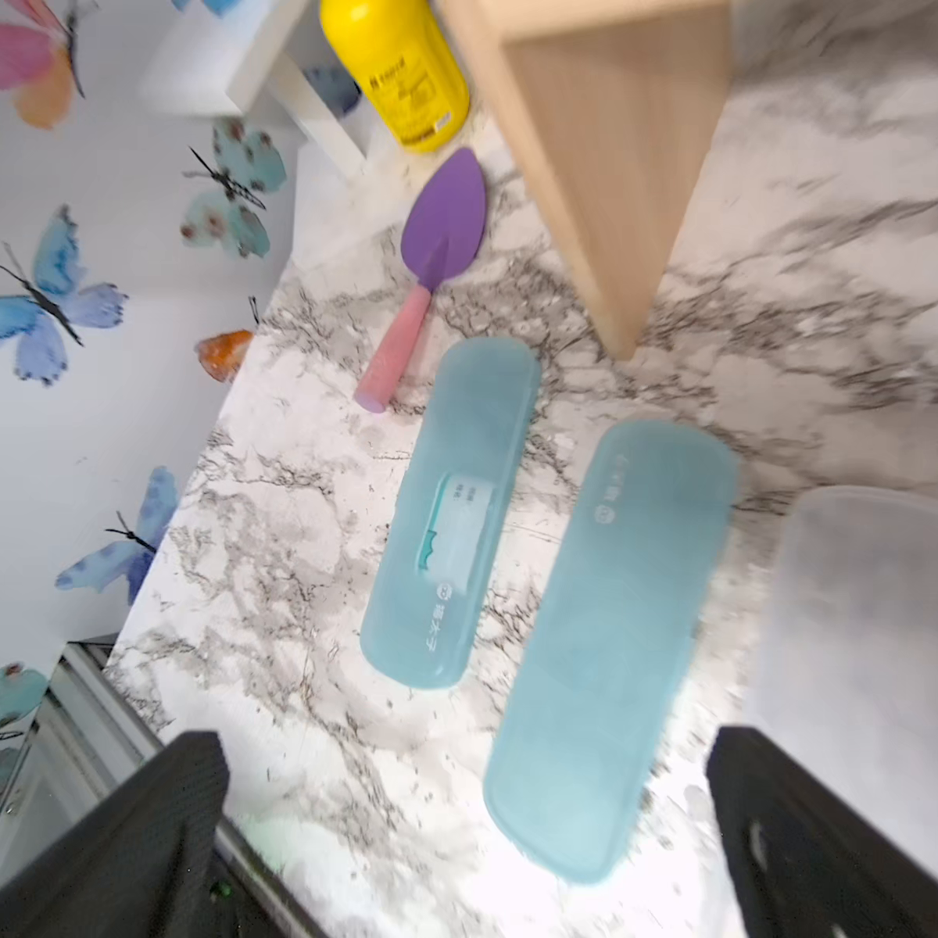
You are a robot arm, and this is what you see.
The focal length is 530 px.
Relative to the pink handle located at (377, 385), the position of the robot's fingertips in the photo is lower.
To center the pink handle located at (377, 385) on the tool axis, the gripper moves 5.7 cm left and 3.4 cm down.
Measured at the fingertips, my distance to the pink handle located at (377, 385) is 30.9 cm.
